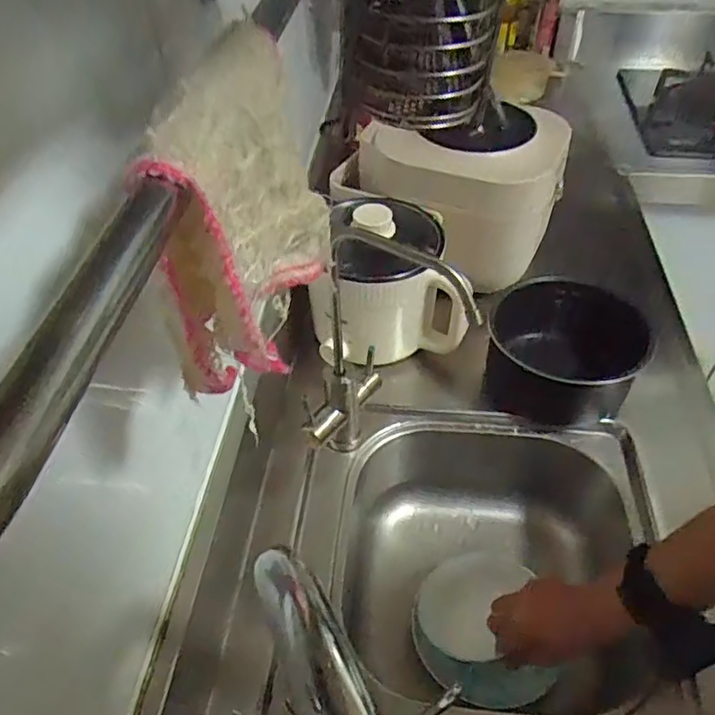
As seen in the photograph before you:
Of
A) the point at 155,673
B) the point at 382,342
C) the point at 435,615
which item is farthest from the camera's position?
the point at 382,342

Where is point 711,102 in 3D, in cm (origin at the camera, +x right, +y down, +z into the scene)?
(70.9, -50.6, 120.3)

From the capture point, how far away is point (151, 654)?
39.9cm

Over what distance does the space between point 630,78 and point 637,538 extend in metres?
1.09

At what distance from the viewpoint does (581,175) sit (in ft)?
3.89

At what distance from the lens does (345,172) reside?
0.75 metres

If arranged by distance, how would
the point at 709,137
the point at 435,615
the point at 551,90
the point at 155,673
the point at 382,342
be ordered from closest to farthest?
the point at 155,673
the point at 435,615
the point at 382,342
the point at 709,137
the point at 551,90

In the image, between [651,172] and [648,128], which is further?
[648,128]

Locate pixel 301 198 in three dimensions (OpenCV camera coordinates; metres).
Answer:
(-0.025, -0.072, 0.274)

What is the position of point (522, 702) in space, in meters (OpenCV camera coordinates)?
(0.176, 0.365, 0.580)

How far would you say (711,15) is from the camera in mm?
1279

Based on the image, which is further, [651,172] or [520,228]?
[651,172]

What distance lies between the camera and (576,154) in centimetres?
117.8

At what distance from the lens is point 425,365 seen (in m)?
0.75

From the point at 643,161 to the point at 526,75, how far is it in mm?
310

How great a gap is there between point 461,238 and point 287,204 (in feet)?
1.74

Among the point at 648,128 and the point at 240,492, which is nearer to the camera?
the point at 240,492

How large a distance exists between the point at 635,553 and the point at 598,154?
35.70 inches

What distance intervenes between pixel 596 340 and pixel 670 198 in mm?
505

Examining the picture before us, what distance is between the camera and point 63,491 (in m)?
0.47

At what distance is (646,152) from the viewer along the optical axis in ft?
3.83

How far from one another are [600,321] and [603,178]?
22.47 inches

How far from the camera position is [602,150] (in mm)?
1171
